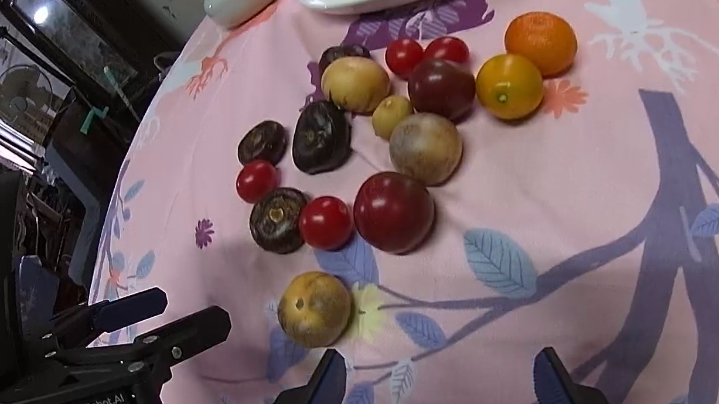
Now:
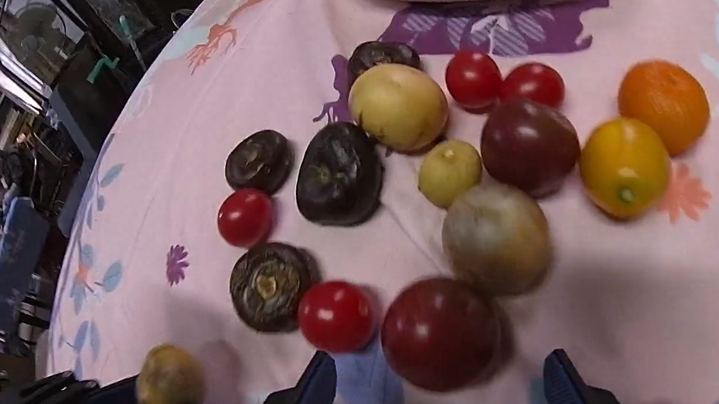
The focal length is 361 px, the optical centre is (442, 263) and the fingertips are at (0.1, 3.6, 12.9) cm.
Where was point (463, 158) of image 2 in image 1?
[398, 104]
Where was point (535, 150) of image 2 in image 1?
[441, 87]
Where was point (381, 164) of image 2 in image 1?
[348, 124]
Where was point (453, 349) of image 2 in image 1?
[400, 213]
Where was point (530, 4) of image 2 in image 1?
out of view
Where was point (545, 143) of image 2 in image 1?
[446, 81]
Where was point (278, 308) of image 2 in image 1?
[285, 230]
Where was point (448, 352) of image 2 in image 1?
[397, 216]
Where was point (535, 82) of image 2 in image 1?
[445, 49]
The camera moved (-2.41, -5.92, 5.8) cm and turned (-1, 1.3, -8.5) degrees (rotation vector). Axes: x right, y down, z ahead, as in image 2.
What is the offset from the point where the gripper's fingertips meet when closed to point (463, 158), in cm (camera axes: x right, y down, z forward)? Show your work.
In image 1: (398, 104)
Lens distortion: too large to triangulate
Estimated depth ≈ 13.7 cm
Right of the camera = (x - centre x) × depth / focal length = (463 - 442) × 13.7 / 361 = 0.8 cm
Down from the camera = (y - centre y) × depth / focal length = (158 - 263) × 13.7 / 361 = -4.0 cm
From the fingertips = (right, down, depth) - fingertips = (0.8, -4.0, 13.7) - (0.1, 3.6, 12.9) = (0.7, -7.6, 0.8) cm
Between the fingers? no
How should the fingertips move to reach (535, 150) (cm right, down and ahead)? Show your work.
In image 1: (441, 87)
Lens distortion: noticeable, but triangulation still works here
Without the rotation = (441, 87) rotated by (1, -1.3, 8.5) degrees = (460, 80)
Parallax in x = 460 - 535 = -75 px
Pixels from centre = 460 - 442 = 18 px
Depth = (focal length × move right - pixels from centre × move ahead) / parallax = (361 × (-2.41) - 18 × 5.8) / (-75) = (-870.01 - 104.4) / (-75) = -974.41 / (-75) = 13.0 cm
Right of the camera ≈ 3.6 cm
Down from the camera ≈ -4.3 cm
From the fingertips = (right, down, depth) - fingertips = (3.6, -4.3, 13.0) - (0.1, 3.6, 12.9) = (3.5, -7.9, 0.1) cm
Between the fingers? no
